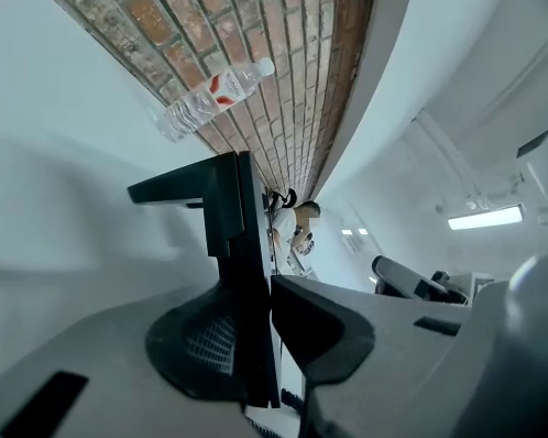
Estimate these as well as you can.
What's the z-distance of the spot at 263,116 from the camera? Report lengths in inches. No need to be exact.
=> It's roughly 21 in from the lens.
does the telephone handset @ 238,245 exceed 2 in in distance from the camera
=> Yes
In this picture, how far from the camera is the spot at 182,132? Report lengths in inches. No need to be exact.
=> Approximately 10 in.
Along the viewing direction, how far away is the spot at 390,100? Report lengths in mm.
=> Roughly 665 mm.
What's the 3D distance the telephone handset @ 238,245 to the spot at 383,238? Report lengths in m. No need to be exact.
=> About 3.69 m.
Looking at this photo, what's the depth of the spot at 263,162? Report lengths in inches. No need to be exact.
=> The camera is 34 in from the spot at 263,162.
